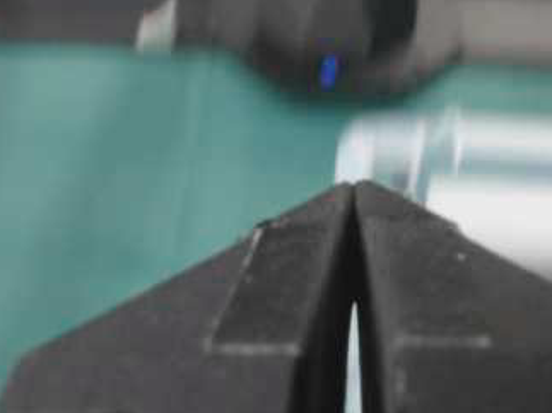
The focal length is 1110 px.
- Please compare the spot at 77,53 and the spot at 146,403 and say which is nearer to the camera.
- The spot at 146,403.
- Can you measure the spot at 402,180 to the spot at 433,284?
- ~18.2 inches.
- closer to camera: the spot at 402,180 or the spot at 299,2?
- The spot at 402,180.
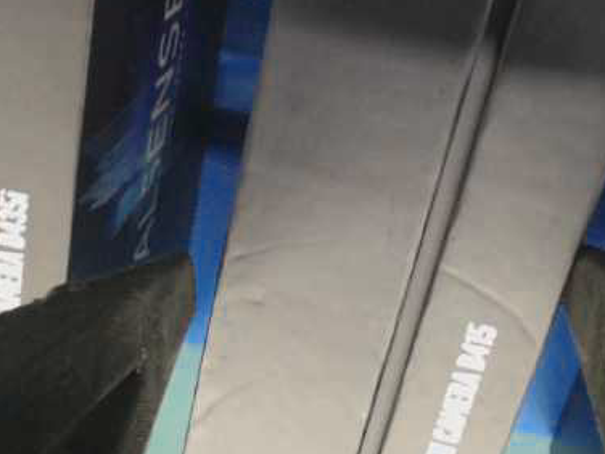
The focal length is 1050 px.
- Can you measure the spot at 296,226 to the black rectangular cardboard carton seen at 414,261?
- ~0.8 inches.
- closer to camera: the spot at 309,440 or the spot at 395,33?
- The spot at 395,33.
